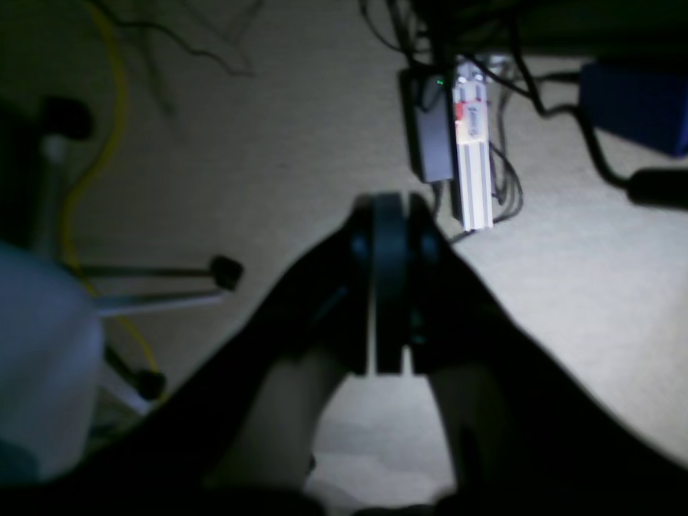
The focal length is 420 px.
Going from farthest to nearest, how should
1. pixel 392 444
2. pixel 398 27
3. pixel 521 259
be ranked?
pixel 392 444 > pixel 521 259 > pixel 398 27

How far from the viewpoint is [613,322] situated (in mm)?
1107

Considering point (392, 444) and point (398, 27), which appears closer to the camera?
point (398, 27)

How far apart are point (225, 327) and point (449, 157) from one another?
0.730m

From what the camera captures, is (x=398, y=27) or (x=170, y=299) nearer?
(x=398, y=27)

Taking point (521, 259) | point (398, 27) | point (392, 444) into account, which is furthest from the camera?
point (392, 444)

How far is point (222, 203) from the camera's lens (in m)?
1.010

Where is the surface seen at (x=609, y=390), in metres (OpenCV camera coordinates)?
(0.823, 0.412, 1.204)

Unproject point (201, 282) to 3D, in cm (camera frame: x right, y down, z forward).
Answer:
(-35.6, 6.2, 110.6)

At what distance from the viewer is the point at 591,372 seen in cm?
117.8

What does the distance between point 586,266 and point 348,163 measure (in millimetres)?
679

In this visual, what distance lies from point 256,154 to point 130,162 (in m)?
0.285

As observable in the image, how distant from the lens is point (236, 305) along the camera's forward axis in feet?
3.701

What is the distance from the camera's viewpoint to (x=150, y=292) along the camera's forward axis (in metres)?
1.129

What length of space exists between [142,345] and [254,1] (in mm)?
908

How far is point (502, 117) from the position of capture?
90.0 cm

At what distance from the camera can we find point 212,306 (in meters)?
1.133

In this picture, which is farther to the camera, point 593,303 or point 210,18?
point 593,303

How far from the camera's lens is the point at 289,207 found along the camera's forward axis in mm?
999

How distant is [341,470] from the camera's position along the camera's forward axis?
1374 millimetres

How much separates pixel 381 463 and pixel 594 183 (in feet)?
3.467

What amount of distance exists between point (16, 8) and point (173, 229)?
1.679 ft

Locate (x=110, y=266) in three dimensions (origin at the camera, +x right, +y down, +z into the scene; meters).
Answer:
(-0.573, 0.022, 1.105)
